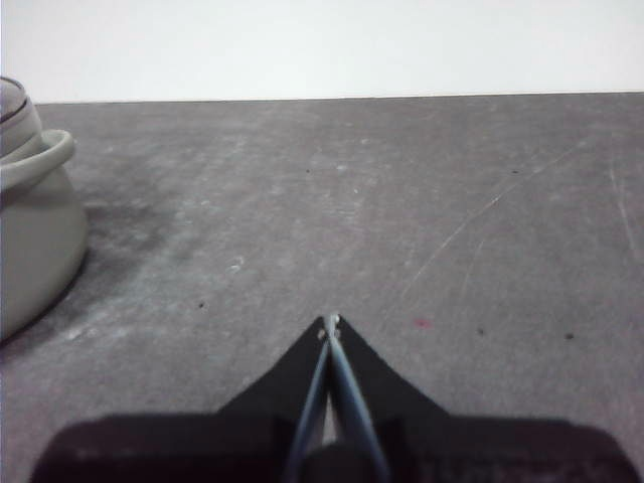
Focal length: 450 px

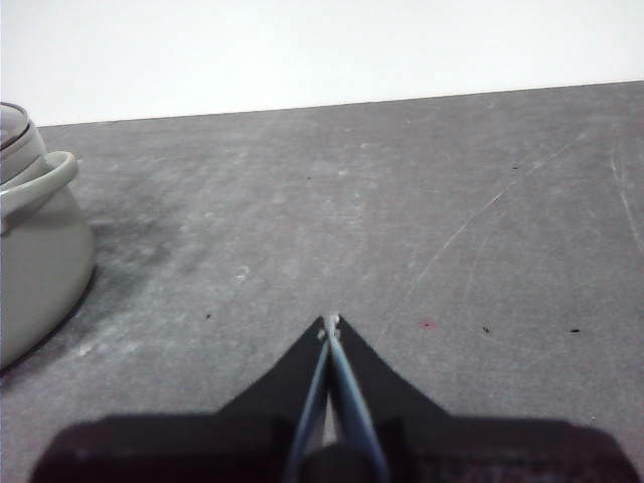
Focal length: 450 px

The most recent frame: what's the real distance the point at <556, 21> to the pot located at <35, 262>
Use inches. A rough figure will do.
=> around 28 inches
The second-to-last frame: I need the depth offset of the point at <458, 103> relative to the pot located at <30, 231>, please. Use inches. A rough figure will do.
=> around 15 inches
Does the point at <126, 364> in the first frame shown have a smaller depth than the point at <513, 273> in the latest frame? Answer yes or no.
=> yes
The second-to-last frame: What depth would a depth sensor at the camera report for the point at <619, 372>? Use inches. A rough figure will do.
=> around 10 inches
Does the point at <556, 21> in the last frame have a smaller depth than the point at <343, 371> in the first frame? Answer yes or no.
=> no
